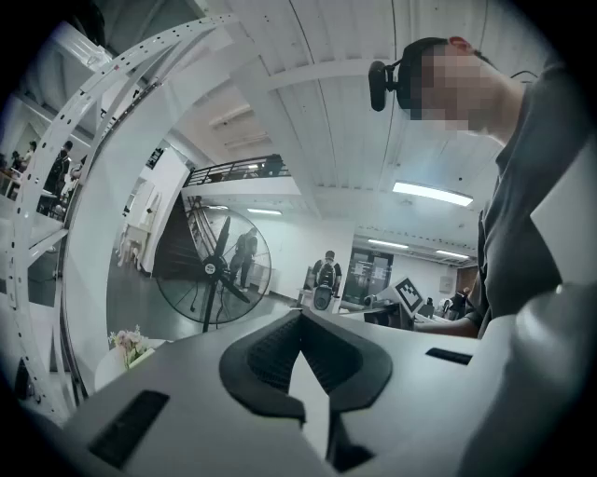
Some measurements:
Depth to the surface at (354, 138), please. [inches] 58.2 in
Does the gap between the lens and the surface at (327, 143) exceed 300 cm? no
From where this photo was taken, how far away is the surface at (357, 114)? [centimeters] 115.7 cm
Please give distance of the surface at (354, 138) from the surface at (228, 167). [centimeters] 419.5 cm
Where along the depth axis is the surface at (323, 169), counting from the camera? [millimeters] 2207 mm
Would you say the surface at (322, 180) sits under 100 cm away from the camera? no
